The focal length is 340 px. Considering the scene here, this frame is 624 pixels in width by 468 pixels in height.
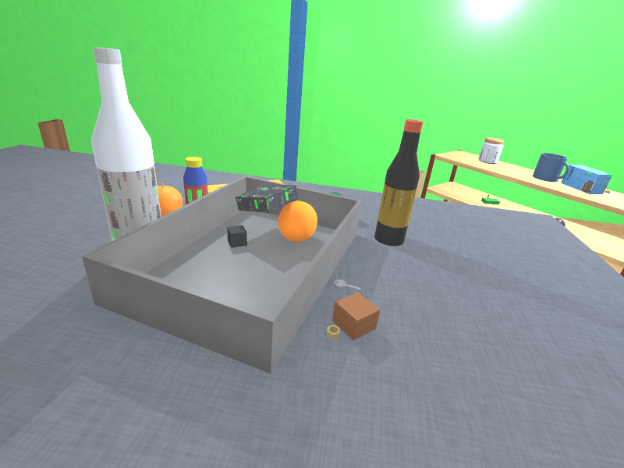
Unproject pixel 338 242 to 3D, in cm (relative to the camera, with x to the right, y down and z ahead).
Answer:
(4.2, 1.3, 54.6)

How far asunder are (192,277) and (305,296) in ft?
0.63

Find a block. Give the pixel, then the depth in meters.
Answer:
(356,315), 0.425 meters

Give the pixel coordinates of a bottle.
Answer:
(194, 179)

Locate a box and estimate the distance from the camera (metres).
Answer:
[267, 198], 0.577 metres

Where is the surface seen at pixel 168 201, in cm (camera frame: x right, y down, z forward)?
(-27.7, -6.2, 65.8)

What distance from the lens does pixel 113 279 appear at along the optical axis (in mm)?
412

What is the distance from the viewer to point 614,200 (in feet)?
3.93

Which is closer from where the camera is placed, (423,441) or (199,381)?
(423,441)

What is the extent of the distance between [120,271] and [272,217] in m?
0.37

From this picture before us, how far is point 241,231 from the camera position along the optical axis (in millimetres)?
601

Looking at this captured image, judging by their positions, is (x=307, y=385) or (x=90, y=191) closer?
(x=307, y=385)

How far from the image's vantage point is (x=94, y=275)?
1.388 feet

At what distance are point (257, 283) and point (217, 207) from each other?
21.1 cm

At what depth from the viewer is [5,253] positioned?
535mm

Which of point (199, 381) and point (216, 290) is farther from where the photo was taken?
point (216, 290)

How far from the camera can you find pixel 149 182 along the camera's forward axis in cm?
50.6

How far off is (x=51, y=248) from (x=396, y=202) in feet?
1.94

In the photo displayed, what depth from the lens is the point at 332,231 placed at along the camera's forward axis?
27.36 inches

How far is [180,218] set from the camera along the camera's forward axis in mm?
561
